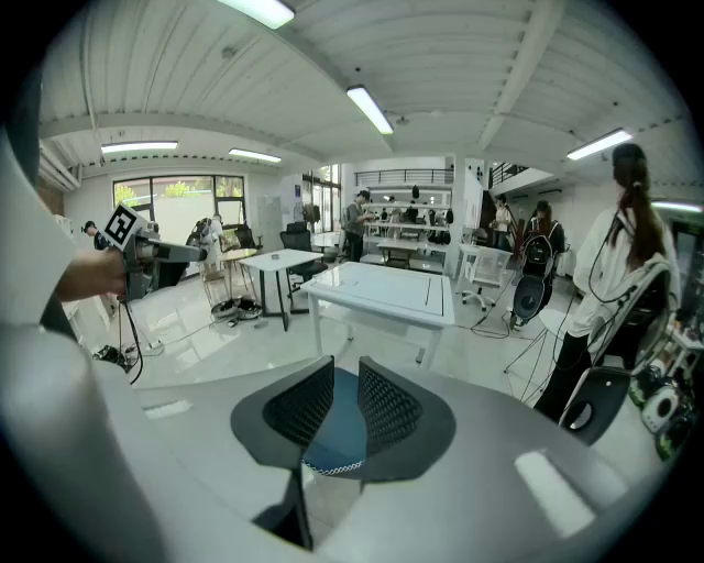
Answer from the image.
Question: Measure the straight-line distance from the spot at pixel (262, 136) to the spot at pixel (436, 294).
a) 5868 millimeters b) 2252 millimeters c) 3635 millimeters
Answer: c

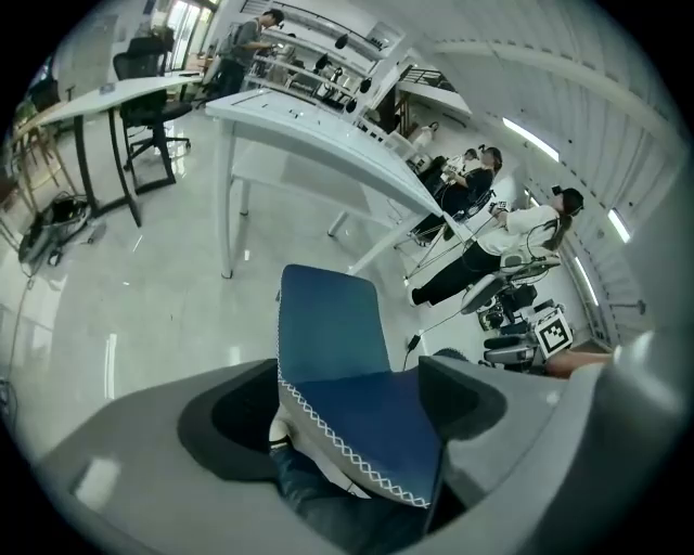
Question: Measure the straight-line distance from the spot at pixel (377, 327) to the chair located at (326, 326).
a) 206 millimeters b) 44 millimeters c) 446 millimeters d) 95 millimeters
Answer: a

